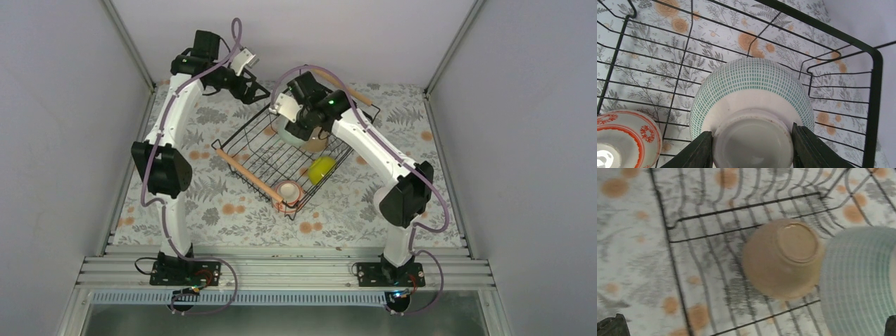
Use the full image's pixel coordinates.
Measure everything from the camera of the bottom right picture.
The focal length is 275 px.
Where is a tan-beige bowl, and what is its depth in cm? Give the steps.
Pixel: (784, 258)
Edge pixels: (774, 298), (789, 218)
Span in pixels = √((789 − 774)² + (298 − 218)²) = 81 px
Actual span ≈ 10.7 cm
Depth = focal length × actual span / span in pixels = 275 × 10.7 / 81 = 36.3 cm
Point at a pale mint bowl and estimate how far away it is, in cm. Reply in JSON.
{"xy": [863, 290], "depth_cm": 17.8}
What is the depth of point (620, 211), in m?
0.412
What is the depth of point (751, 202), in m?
0.469
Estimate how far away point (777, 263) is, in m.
0.336
